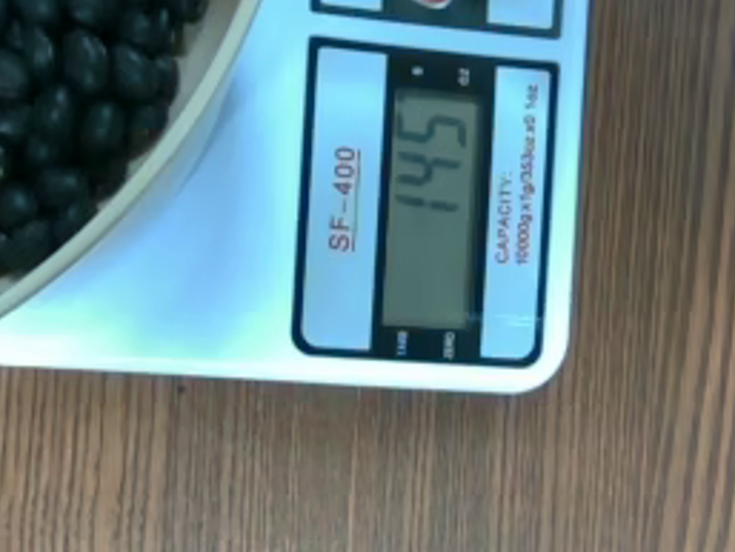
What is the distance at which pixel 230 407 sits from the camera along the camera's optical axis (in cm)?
21.6

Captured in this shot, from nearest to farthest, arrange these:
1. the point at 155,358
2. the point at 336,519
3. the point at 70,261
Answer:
the point at 70,261 < the point at 155,358 < the point at 336,519

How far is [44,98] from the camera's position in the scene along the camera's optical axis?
0.545 feet

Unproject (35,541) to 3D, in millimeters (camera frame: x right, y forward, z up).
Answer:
(-78, 212, -63)

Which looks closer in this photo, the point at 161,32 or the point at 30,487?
the point at 161,32

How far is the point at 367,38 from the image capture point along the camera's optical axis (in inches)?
8.05

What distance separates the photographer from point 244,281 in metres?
0.198

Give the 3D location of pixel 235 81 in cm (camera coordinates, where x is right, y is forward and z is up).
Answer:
(-2.8, 20.0, 4.0)

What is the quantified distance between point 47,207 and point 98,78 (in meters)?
0.025

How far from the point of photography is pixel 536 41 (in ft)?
0.689

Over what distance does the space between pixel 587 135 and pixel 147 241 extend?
0.106 meters

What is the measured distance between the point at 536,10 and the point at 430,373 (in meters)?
0.083

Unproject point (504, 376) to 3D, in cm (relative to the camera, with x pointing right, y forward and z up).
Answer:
(3.0, 20.4, -2.2)

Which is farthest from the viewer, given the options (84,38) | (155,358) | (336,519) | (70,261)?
(336,519)

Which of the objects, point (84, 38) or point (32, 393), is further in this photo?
point (32, 393)

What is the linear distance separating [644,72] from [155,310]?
127mm

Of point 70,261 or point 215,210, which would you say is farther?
point 215,210

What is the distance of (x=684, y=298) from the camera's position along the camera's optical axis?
0.733ft

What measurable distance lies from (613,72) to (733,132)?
0.106 ft

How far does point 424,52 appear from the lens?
8.12 inches

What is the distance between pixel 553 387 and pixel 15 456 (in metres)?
0.128

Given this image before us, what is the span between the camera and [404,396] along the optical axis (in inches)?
8.60

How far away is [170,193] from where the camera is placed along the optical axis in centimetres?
19.8
